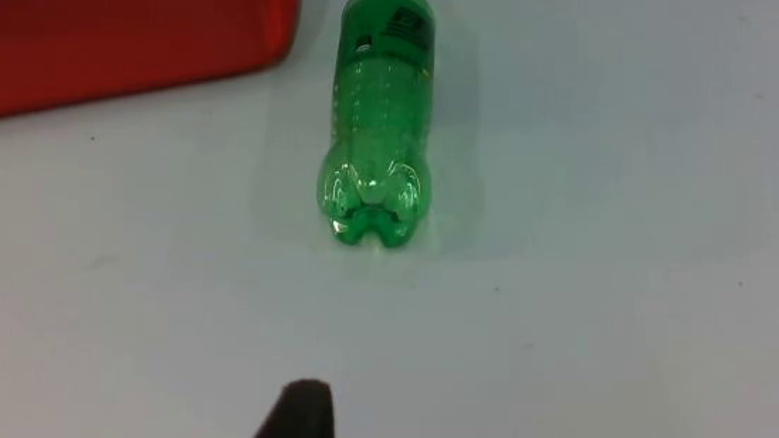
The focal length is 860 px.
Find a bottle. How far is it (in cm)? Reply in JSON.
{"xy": [375, 176], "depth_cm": 45.4}
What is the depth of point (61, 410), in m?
0.433
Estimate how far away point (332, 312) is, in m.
0.460
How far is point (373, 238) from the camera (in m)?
0.488
